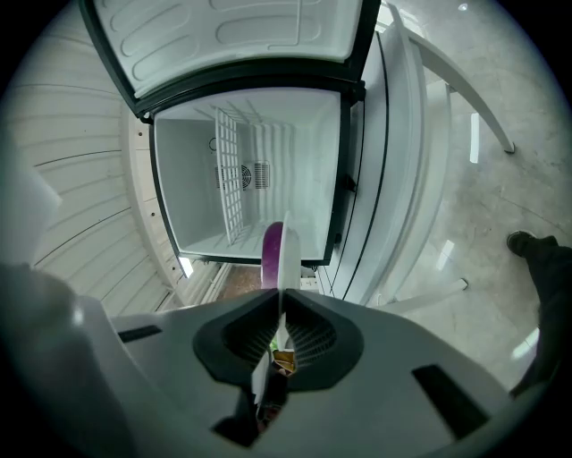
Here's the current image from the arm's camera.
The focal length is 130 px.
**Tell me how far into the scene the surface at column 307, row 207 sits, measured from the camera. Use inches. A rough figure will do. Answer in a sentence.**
Relative to the camera, the surface at column 307, row 207 sits at a depth of 20 in.

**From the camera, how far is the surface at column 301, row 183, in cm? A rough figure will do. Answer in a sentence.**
The surface at column 301, row 183 has a depth from the camera of 46 cm.

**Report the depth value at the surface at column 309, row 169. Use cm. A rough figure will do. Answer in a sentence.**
Measured from the camera, the surface at column 309, row 169 is 44 cm away.

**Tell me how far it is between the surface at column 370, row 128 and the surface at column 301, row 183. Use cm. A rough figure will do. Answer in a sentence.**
The real-world distance between the surface at column 370, row 128 and the surface at column 301, row 183 is approximately 29 cm.

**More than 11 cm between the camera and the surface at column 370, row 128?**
Yep

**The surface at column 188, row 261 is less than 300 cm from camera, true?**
Yep

